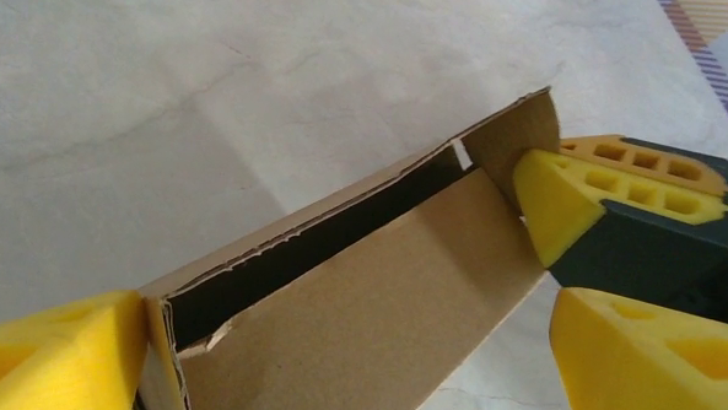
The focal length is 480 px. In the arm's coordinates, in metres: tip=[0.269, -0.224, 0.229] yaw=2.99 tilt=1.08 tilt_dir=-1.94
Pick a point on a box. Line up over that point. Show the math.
Box: at (332, 317)
Going straight down, the gripper lands at: (285, 353)
Gap right in the image: about 0.014 m
Gap up in the image: about 0.011 m
Image right, in the arm's axes = (cos(yaw), sin(yaw)) = (cos(2.99), sin(2.99)) = (-0.989, 0.151)
Image up, in the arm's axes = (-sin(yaw), cos(yaw)) = (-0.151, -0.989)
Move = gap right * image right + gap up * image up = 0.014 * (-0.989, 0.151) + 0.011 * (-0.151, -0.989) = (-0.016, -0.009) m
New position = tip + move = (0.269, -0.224) + (-0.016, -0.009) = (0.253, -0.233) m
Length of the move = sqrt((-0.016)^2 + (-0.009)^2) = 0.018 m
Lined up before moving (within 0.02 m)? 0.018 < 0.02, so yes
